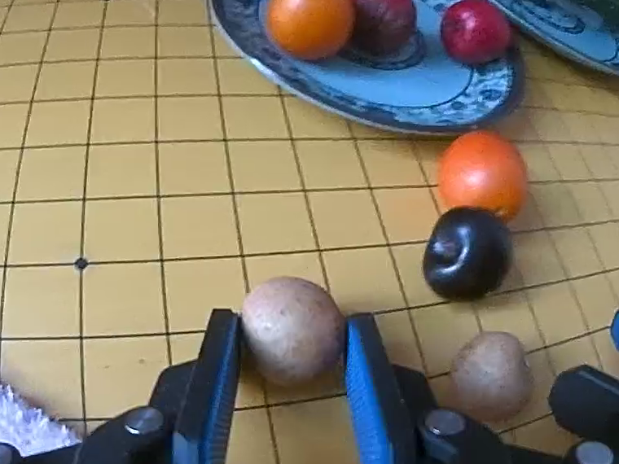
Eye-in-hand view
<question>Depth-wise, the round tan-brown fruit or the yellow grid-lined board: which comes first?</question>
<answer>The round tan-brown fruit</answer>
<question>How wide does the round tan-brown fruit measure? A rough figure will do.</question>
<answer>Approximately 2 cm</answer>
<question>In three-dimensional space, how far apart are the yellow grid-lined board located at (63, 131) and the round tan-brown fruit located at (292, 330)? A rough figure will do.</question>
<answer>Approximately 10 cm</answer>
